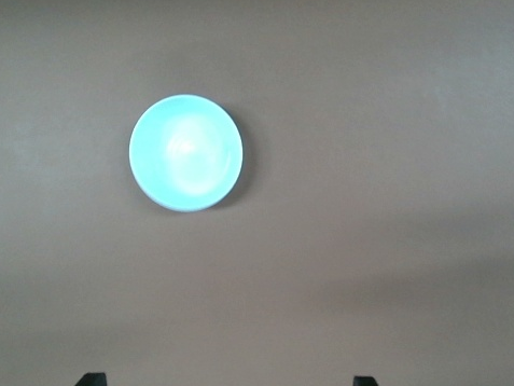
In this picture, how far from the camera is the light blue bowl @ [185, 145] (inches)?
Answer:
around 18.5 inches
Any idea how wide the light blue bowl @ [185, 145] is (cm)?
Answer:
around 12.1 centimetres
